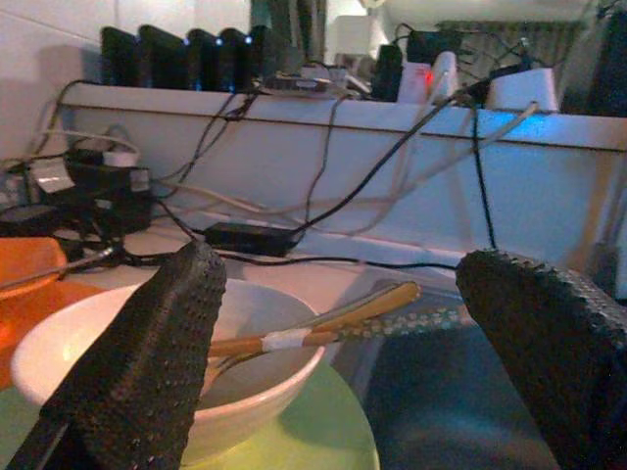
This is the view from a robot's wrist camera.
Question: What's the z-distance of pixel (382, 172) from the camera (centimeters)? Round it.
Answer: 56cm

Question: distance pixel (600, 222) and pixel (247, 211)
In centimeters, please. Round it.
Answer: 48cm

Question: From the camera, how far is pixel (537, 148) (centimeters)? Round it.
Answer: 49cm

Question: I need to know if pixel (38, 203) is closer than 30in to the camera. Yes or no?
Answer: yes

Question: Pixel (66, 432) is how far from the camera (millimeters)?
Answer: 52mm

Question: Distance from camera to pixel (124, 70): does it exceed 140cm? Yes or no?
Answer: no

